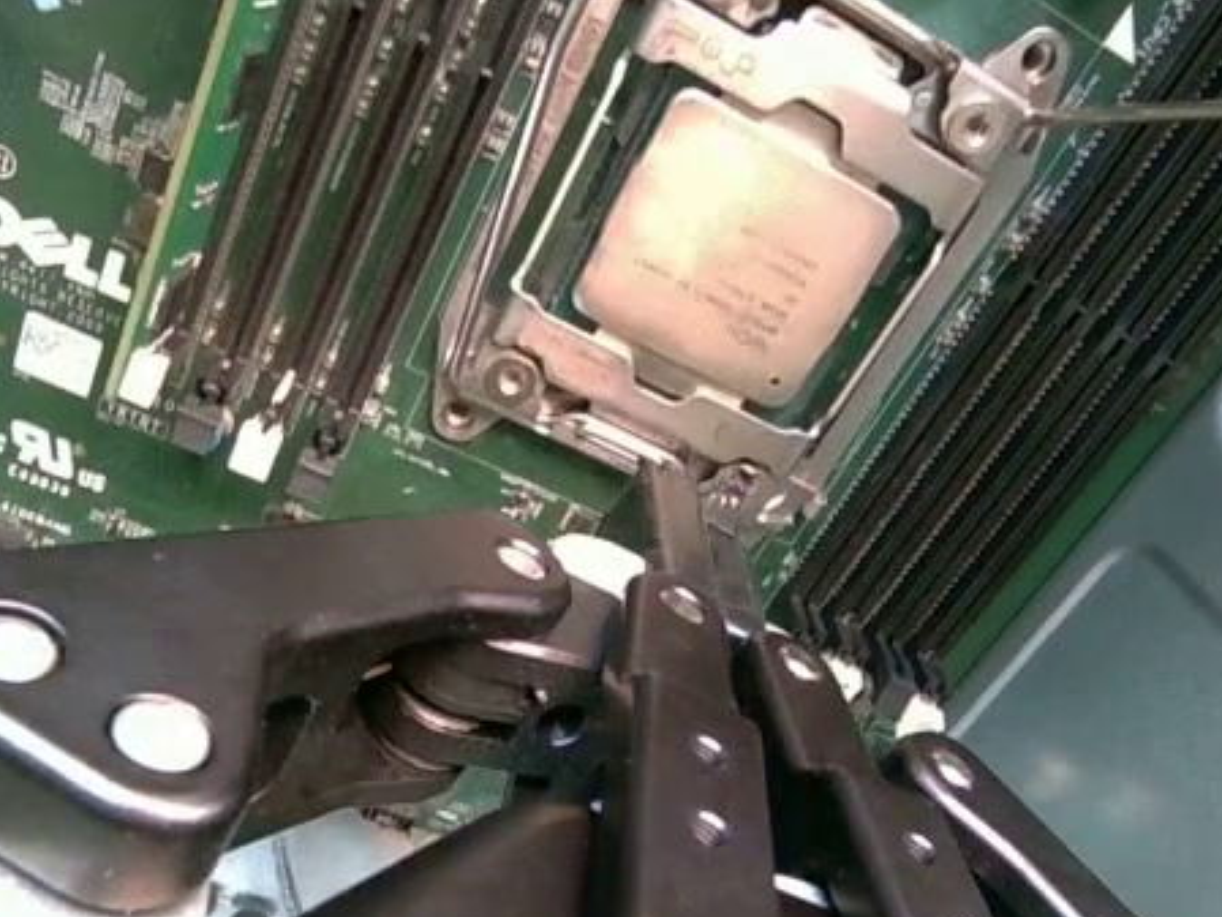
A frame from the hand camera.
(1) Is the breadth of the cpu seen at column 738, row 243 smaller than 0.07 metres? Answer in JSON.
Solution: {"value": true}
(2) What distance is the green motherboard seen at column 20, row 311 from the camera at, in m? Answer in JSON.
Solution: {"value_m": 0.181}
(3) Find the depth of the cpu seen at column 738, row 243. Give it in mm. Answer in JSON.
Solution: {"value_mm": 170}
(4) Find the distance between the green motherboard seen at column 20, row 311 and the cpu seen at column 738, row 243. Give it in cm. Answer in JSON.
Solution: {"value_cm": 12.1}
